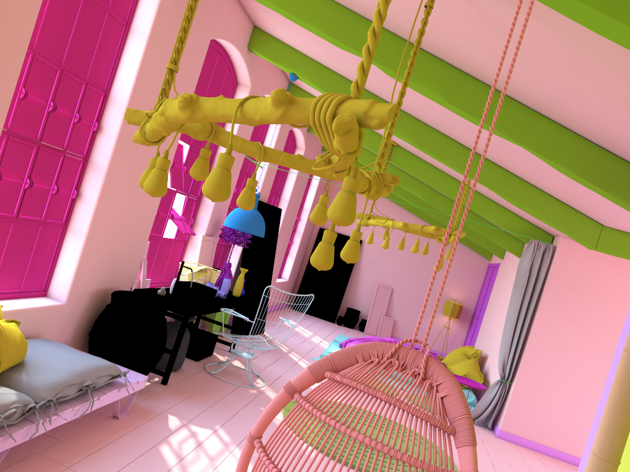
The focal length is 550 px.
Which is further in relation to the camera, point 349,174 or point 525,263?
point 525,263

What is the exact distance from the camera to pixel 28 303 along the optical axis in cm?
429

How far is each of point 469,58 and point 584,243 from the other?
2993 mm

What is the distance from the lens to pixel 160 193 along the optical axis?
2.34m

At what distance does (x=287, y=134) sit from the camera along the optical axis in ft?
30.8

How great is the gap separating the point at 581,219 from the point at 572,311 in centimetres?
206

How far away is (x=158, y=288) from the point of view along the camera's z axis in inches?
242

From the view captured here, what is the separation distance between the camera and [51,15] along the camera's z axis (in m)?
3.79

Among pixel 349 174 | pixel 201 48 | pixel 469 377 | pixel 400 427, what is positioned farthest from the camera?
pixel 469 377

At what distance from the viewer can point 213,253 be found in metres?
7.39

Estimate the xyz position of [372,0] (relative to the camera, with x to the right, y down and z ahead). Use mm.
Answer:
(418, -1759, 3962)

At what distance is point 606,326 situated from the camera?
7.38 meters

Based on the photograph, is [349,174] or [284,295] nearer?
[349,174]

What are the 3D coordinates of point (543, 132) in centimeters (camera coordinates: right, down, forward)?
(171, -82, 408)

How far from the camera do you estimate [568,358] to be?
7444mm

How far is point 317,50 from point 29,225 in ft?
11.5

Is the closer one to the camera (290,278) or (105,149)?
(105,149)

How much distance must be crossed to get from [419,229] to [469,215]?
3106 millimetres

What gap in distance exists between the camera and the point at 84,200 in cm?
464

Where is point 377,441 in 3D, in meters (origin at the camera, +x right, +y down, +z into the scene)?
(0.18, 0.58, 1.58)

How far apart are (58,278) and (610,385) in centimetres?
421

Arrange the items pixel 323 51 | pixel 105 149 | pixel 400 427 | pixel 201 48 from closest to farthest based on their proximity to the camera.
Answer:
1. pixel 105 149
2. pixel 201 48
3. pixel 323 51
4. pixel 400 427

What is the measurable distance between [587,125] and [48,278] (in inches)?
173
